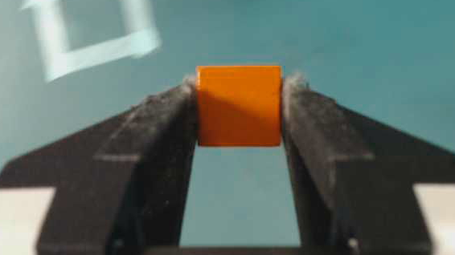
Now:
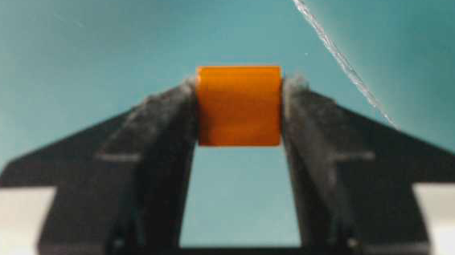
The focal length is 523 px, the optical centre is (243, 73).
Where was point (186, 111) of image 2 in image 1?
on the gripper
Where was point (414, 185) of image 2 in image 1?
on the gripper
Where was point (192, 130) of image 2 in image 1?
on the gripper
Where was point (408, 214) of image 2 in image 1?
on the gripper
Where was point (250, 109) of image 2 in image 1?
moved
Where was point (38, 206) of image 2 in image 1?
on the gripper
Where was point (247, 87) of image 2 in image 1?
moved
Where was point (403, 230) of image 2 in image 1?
on the gripper
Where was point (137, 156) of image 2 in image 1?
on the gripper
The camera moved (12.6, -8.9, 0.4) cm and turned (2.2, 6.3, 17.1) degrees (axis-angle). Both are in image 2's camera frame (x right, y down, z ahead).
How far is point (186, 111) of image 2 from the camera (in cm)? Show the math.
Same point in image 1: it moves with the camera, so can't triangulate
Depth ≈ 12.8 cm
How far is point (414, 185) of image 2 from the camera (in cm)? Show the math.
Same point in image 1: it moves with the camera, so can't triangulate
Depth ≈ 8.0 cm
